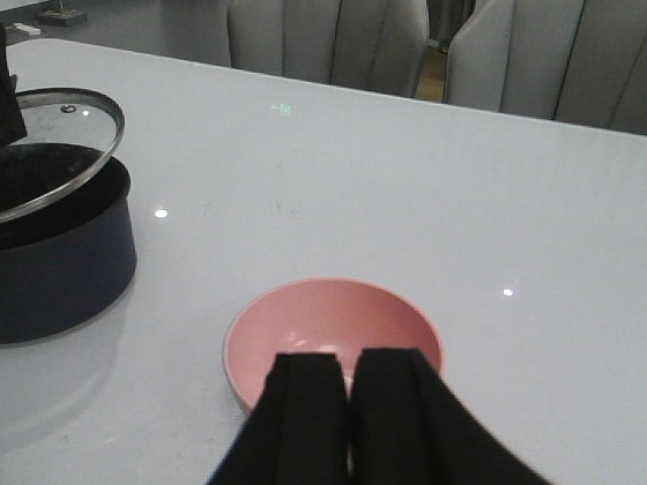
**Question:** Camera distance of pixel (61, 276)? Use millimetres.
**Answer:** 407 mm.

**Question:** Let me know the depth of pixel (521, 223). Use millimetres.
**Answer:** 591 mm.

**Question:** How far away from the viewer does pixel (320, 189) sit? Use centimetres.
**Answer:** 64 cm.

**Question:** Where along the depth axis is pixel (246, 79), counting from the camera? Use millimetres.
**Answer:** 940 mm.

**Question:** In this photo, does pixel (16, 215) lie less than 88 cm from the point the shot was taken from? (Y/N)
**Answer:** Y.

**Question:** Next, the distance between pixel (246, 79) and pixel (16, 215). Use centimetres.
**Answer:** 62 cm.

